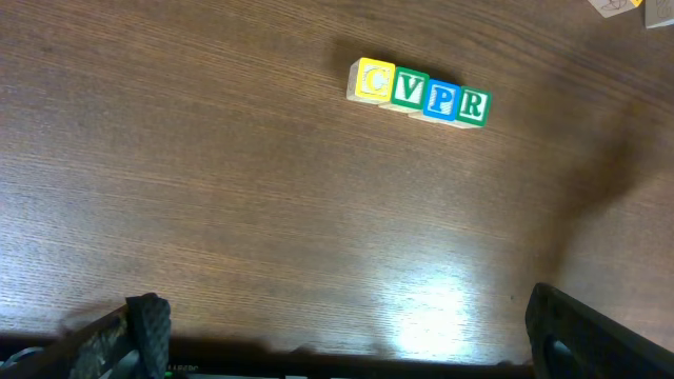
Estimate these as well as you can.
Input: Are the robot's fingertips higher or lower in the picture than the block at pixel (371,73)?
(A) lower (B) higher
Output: (A) lower
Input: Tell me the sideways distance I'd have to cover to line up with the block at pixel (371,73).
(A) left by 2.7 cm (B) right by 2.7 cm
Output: (B) right by 2.7 cm
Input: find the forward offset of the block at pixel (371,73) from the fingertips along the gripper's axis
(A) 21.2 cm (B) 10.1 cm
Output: (A) 21.2 cm
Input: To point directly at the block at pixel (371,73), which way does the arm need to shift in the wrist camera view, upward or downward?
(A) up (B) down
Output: (A) up
